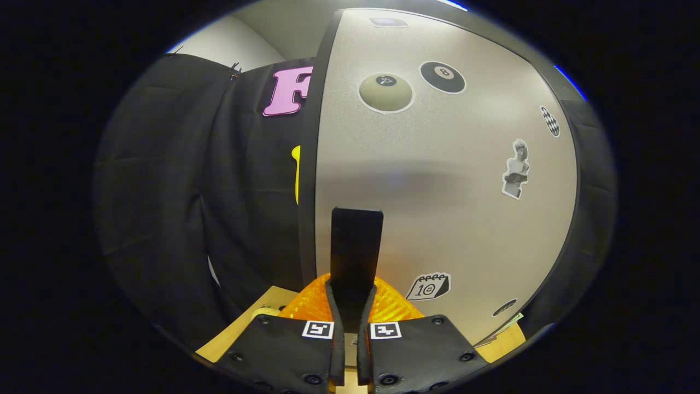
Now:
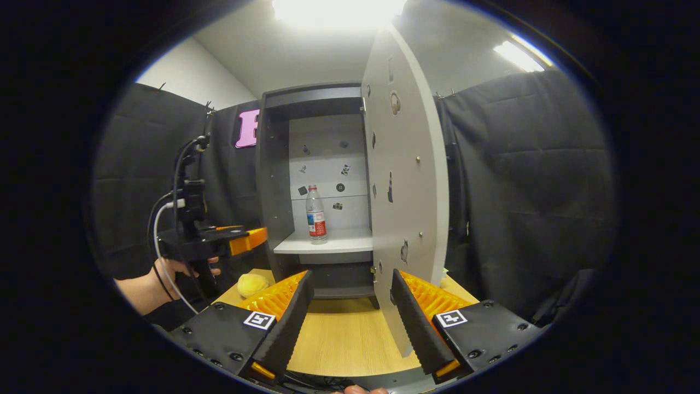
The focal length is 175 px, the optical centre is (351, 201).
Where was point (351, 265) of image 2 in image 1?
hidden
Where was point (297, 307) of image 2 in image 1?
on the gripper
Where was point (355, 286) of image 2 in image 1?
hidden
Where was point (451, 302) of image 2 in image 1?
on the gripper
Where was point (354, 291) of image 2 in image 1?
hidden
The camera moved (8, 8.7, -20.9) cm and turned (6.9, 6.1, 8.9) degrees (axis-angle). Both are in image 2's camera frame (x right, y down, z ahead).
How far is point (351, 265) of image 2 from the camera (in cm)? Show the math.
Match in image 1: hidden, so can't triangulate
Estimated depth ≈ 76.5 cm
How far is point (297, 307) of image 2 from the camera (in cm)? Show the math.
Match in image 1: it moves with the camera, so can't triangulate
Estimated depth ≈ 9.2 cm
